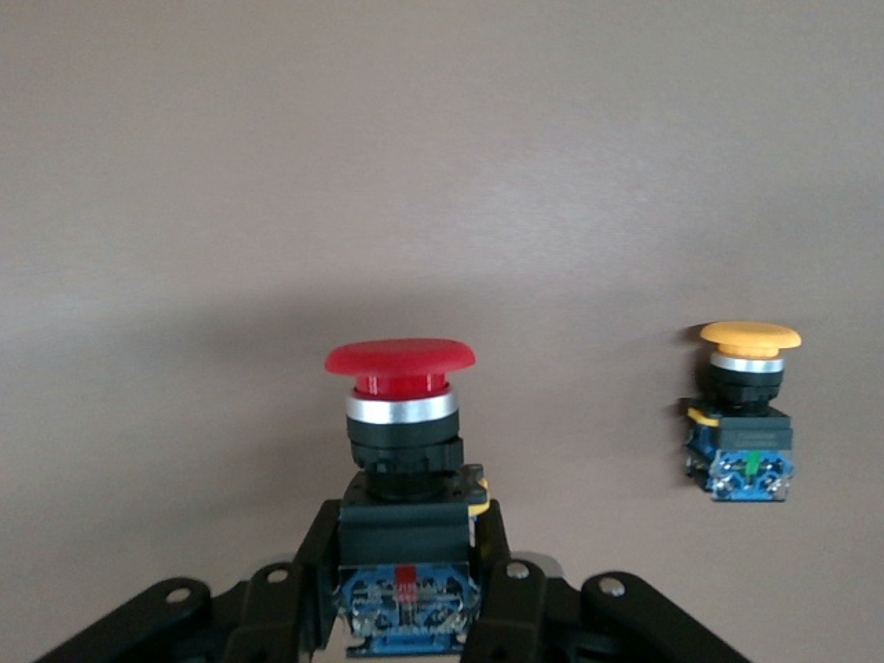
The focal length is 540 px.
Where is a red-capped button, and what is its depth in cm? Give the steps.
Location: (397, 369)
Edge pixels: (326, 369), (459, 369)
Span in the image = 459 − 326 = 133 px
True span ≈ 3.5 cm
Depth = focal length × true span / span in the image = 540 × 3.5 / 133 = 14.2 cm
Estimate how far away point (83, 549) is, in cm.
26.0
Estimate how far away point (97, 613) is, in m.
0.264
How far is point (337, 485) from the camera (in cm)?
25.8
